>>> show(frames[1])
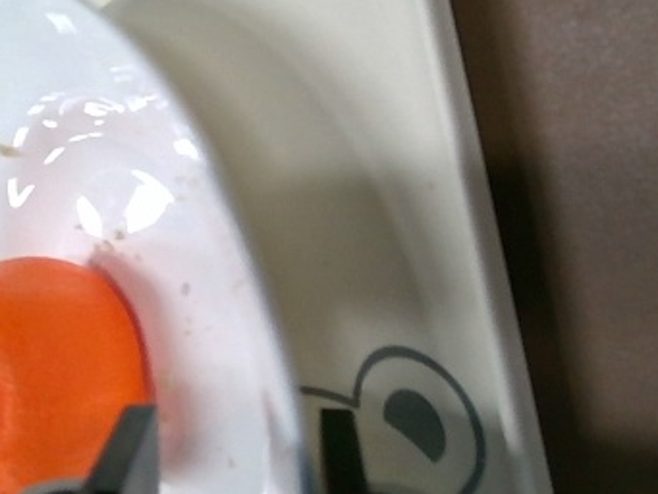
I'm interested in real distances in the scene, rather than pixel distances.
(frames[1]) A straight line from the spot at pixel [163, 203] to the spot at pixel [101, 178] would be 3.3 centimeters long.
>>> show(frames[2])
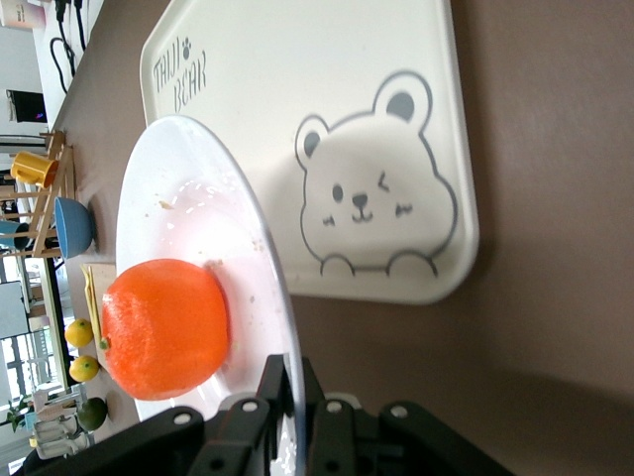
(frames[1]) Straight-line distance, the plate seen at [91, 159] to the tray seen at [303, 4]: 9.7 centimeters.
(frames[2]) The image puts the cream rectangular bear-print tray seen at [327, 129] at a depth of 23.0 centimeters.
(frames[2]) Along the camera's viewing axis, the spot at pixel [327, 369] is 26.4 centimeters out.
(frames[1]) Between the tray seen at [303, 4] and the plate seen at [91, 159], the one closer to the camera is the tray.
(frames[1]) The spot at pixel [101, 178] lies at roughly 23.3 centimeters from the camera.
